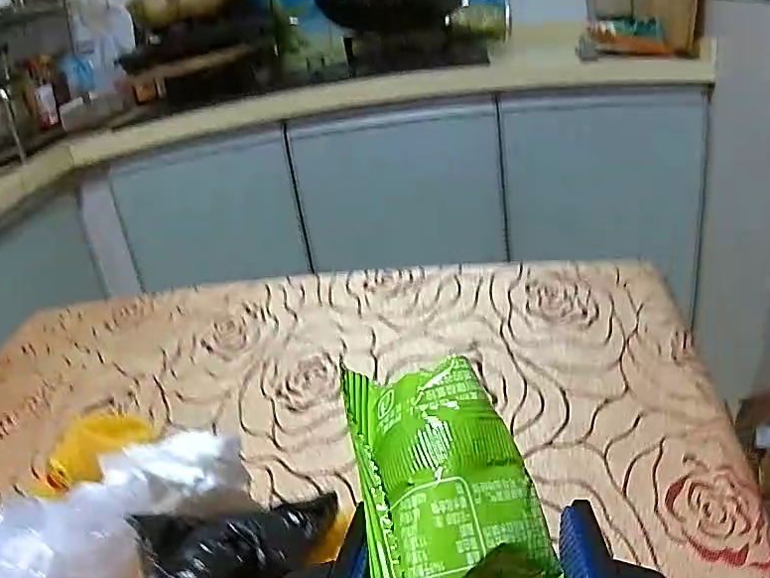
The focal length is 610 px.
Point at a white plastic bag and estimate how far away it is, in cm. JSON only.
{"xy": [58, 564], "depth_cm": 18.3}
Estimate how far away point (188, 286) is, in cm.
109.1
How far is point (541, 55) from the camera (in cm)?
106.3
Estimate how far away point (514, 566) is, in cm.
10.2
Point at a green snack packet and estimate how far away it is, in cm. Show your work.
Location: (454, 524)
Edge pixels: (365, 515), (535, 492)
Apparent span = sqrt((535 - 365)**2 + (515 - 492)**2) = 172 px
True span ~ 3.1 cm
Depth = focal length * true span / apparent span = 610 * 3.1 / 172 = 11.0 cm
